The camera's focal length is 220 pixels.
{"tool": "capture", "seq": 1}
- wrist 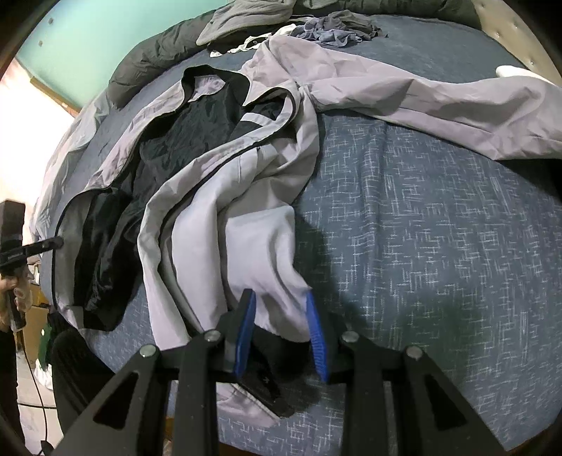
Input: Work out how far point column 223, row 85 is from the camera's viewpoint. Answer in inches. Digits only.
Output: 15.1
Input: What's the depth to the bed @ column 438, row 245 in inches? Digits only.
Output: 6.0
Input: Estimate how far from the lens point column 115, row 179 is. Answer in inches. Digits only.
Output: 14.4
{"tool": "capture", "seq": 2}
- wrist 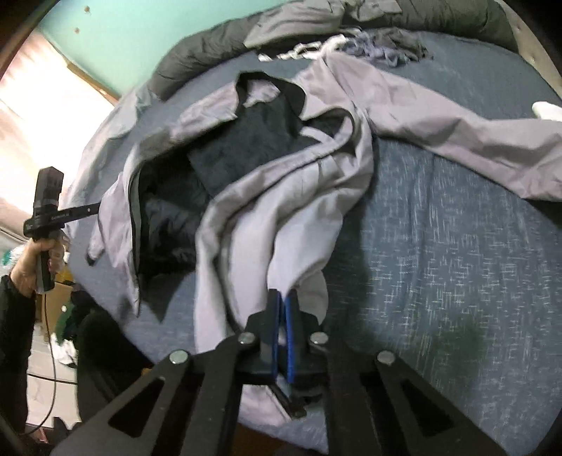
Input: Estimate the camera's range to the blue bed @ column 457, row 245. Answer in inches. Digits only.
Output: 6.9
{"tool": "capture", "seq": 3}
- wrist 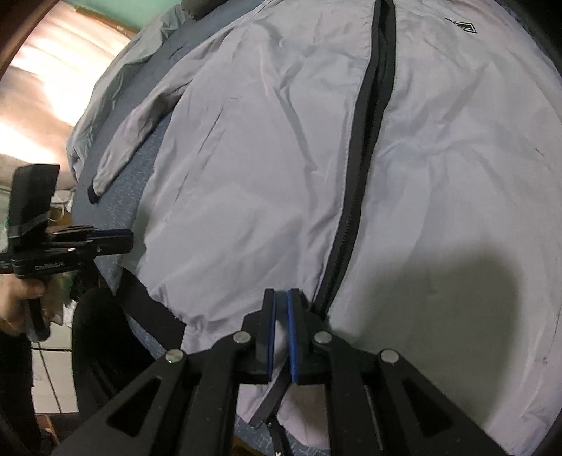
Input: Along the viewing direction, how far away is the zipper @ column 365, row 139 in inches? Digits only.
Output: 4.6
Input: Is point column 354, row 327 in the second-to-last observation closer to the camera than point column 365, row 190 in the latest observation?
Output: No
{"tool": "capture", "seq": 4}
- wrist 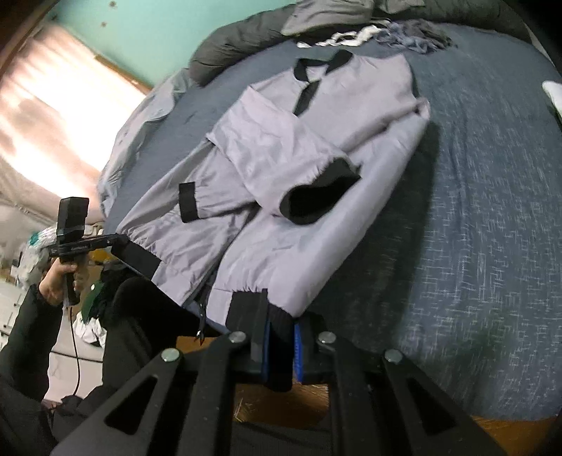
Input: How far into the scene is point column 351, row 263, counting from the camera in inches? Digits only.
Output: 9.4
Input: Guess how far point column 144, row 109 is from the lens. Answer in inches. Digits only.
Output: 45.6
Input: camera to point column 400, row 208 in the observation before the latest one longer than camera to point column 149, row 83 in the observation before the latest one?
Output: No
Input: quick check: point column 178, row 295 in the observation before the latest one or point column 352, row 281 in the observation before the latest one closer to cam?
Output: point column 352, row 281 in the observation before the latest one
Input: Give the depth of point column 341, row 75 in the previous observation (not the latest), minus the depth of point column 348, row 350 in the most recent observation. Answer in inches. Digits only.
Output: 2.5
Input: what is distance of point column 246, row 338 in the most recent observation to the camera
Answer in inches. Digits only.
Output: 3.1
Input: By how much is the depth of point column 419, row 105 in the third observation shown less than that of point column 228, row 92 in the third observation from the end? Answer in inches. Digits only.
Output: 14.7
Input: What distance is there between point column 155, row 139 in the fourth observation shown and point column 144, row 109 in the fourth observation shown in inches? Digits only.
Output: 24.3
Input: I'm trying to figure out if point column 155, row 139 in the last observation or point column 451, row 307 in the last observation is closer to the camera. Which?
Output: point column 451, row 307 in the last observation
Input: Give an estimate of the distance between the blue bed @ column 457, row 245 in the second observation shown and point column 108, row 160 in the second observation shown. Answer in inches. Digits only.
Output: 56.6
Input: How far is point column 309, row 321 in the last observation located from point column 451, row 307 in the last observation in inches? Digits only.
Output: 6.3
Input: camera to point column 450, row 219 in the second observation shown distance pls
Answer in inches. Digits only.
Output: 7.5
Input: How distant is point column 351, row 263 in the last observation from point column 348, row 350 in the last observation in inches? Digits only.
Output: 7.0
